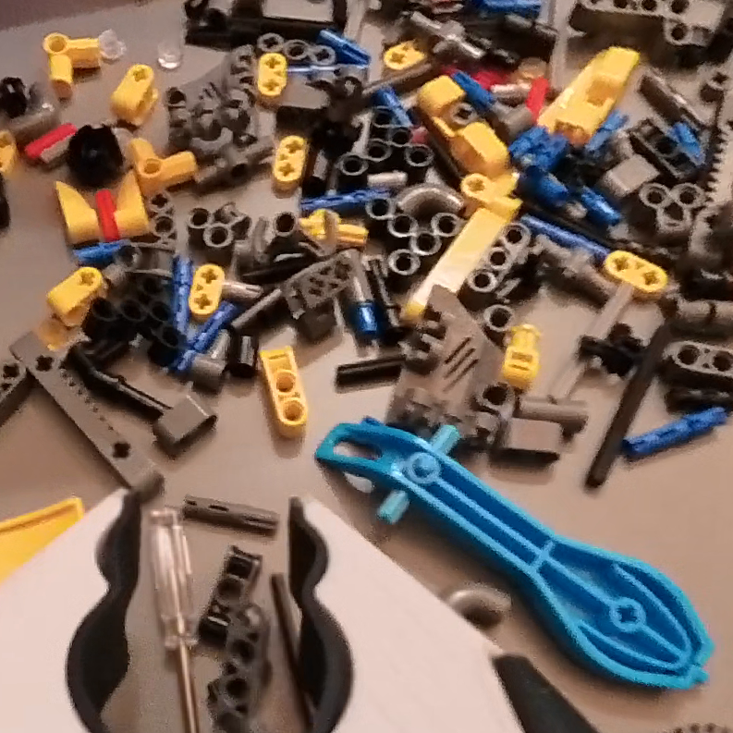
Prompt: Camera-wise, the surface at (206, 78) or the dark grey beam at (243, 686), which is closer?
Response: the dark grey beam at (243, 686)

Prompt: Camera-wise, the surface at (726, 43) or the surface at (183, 431), which is closer?
Response: the surface at (183, 431)

Prompt: Camera-wise, the surface at (269, 537) or the surface at (699, 23), which is closer?
Response: the surface at (269, 537)

Prompt: Camera-wise, the surface at (577, 56) or the surface at (569, 493), which is closer?
Response: the surface at (569, 493)

